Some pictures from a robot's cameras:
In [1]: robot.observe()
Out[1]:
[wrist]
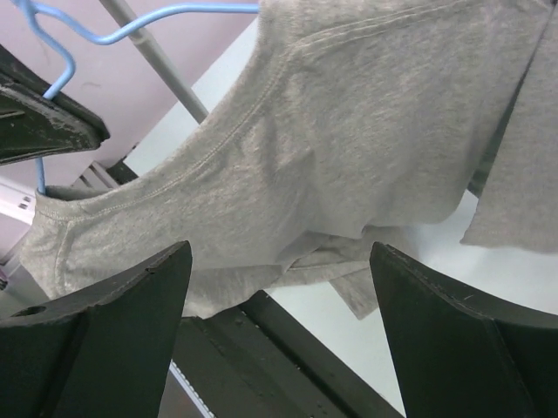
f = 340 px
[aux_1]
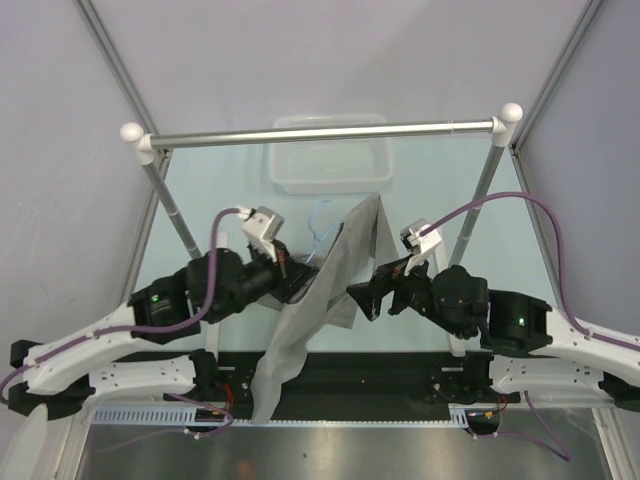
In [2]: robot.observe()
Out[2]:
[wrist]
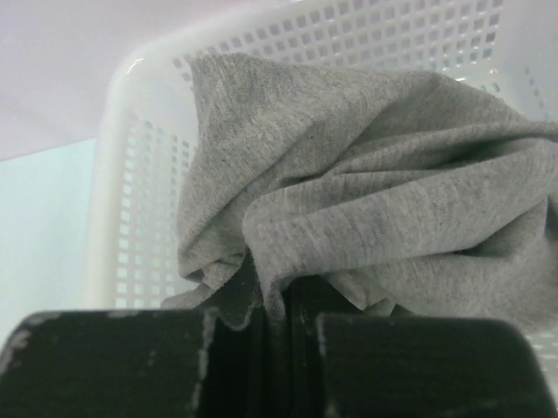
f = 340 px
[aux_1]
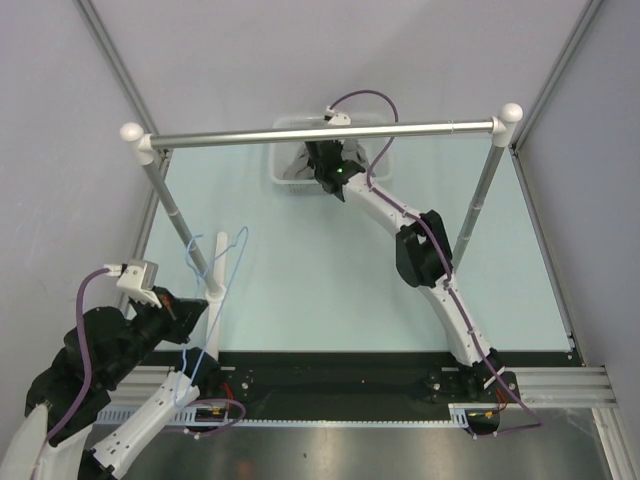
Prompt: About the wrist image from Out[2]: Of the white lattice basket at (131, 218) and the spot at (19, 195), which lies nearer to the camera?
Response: the white lattice basket at (131, 218)

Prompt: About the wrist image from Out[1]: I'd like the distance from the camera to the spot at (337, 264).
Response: around 443 mm

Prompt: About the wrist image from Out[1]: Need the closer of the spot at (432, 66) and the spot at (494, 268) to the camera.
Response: the spot at (432, 66)

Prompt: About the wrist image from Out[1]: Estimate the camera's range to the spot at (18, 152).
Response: around 182 mm

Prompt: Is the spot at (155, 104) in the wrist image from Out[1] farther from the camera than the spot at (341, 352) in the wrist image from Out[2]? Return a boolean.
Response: true

